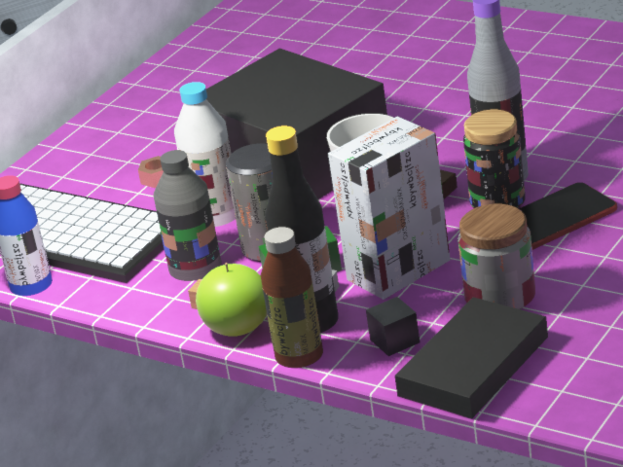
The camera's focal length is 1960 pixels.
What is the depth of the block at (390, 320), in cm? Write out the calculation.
Physical span ≈ 5.3 cm
Opposite edges: (383, 303), (403, 350)
Span in the image = √((403 - 383)² + (350 - 303)²) = 51 px
Depth = focal length · physical span / span in the image = 1960 · 5.3 / 51 = 203.7 cm
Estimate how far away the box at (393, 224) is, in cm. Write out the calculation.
Physical span ≈ 17.8 cm
Opposite edges: (379, 126), (403, 287)
Span in the image = √((403 - 379)² + (287 - 126)²) = 163 px
Depth = focal length · physical span / span in the image = 1960 · 17.8 / 163 = 214.0 cm
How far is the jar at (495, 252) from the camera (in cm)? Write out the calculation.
Physical span ≈ 10.6 cm
Opposite edges: (491, 204), (500, 304)
Span in the image = √((500 - 491)² + (304 - 204)²) = 100 px
Depth = focal length · physical span / span in the image = 1960 · 10.6 / 100 = 207.8 cm
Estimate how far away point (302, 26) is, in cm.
274.1
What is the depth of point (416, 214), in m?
2.12
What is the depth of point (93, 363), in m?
2.78
